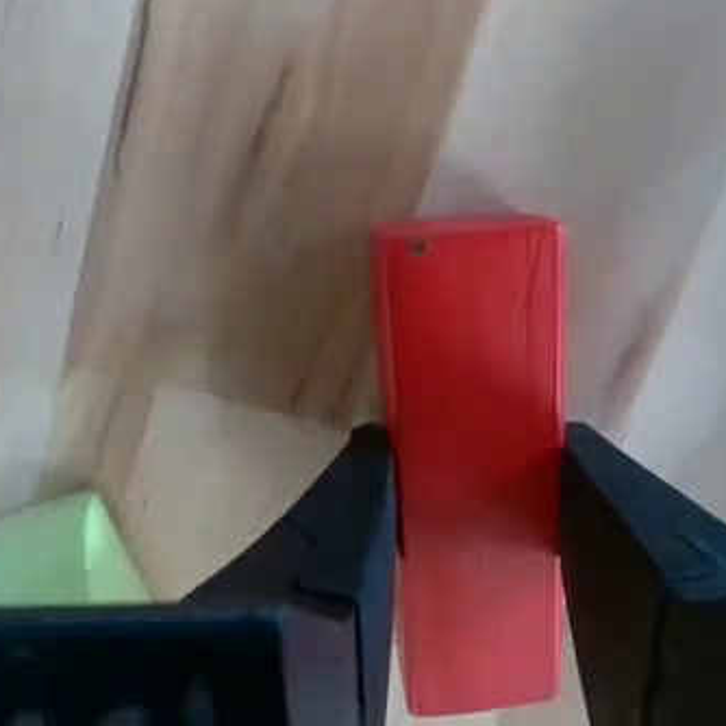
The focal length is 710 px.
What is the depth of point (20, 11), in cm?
9.4
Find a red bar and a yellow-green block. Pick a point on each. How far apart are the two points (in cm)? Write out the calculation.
Red bar: pixel (468, 314), depth ≈ 8.8 cm
Yellow-green block: pixel (20, 559), depth ≈ 10.8 cm
Gap across the image ≈ 7.7 cm
Depth gap = 10.8 - 8.8 = 2.0 cm
Total distance = sqrt(gap across the image^2 + depth gap^2) = sqrt(7.7^2 + 2.0^2) = 8.0 cm
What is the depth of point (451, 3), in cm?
10.0
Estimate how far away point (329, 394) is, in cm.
11.4
